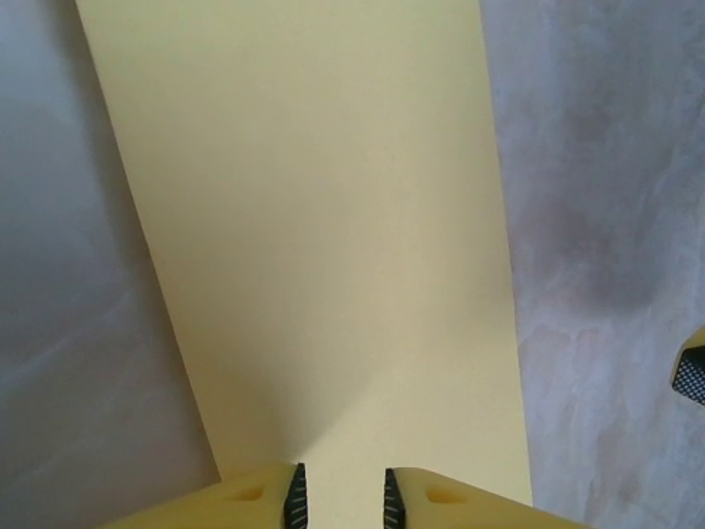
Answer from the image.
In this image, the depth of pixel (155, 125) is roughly 0.083 m.
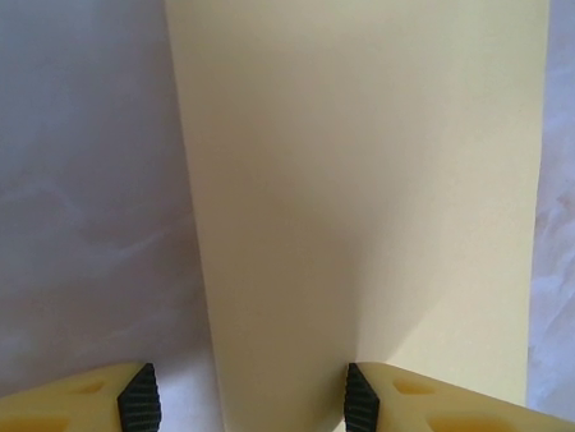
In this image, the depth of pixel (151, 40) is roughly 0.076 m.
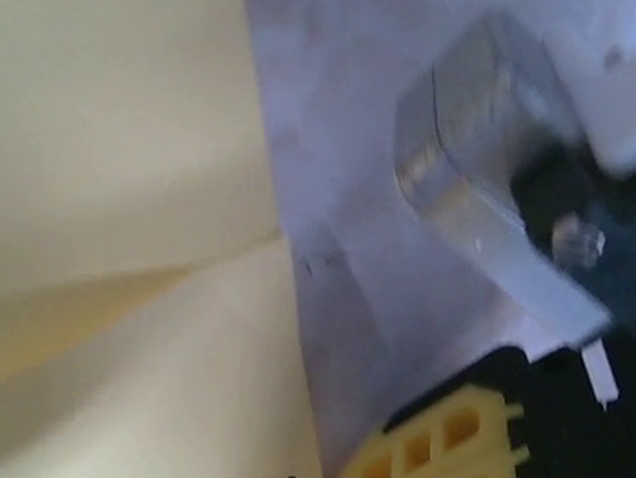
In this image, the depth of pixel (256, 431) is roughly 0.154 m.
